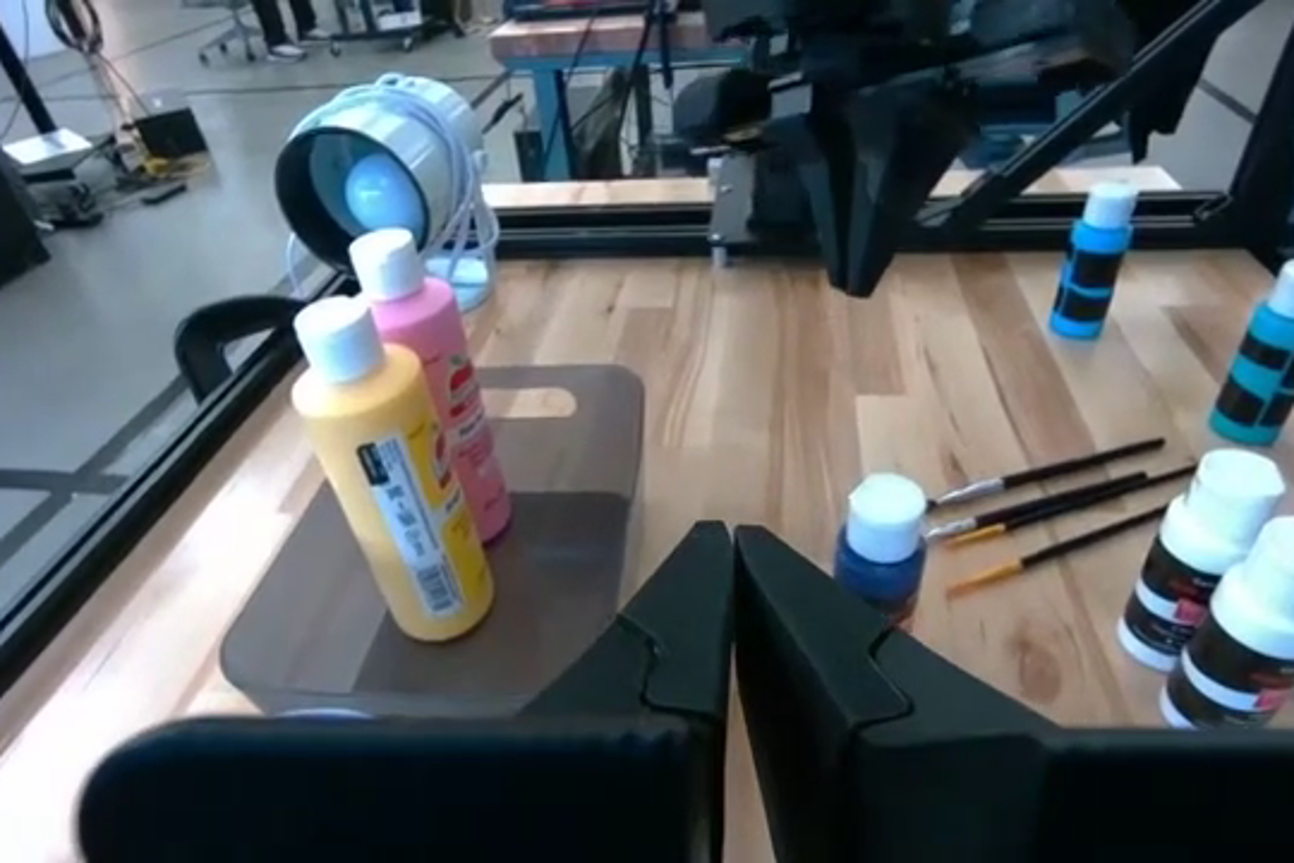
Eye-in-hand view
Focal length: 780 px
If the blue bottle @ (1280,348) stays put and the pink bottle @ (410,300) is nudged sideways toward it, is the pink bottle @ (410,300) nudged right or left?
Right

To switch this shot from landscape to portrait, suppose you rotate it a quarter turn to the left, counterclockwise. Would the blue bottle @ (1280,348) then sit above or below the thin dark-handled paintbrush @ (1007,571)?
Above

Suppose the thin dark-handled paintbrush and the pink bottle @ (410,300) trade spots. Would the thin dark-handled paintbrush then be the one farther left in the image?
Yes

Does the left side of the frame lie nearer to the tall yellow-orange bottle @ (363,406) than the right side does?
Yes

